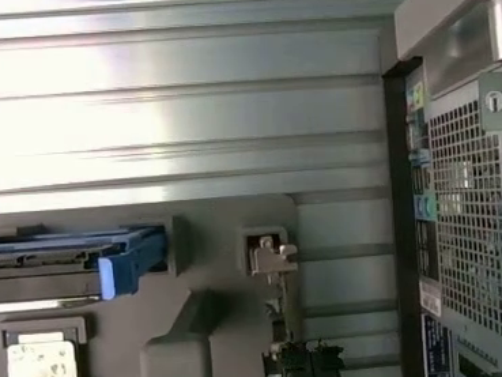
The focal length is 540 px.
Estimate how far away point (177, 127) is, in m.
0.367
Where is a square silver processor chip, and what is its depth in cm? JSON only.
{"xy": [41, 362], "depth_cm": 34.1}
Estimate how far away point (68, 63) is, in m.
0.362
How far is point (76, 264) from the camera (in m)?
0.213
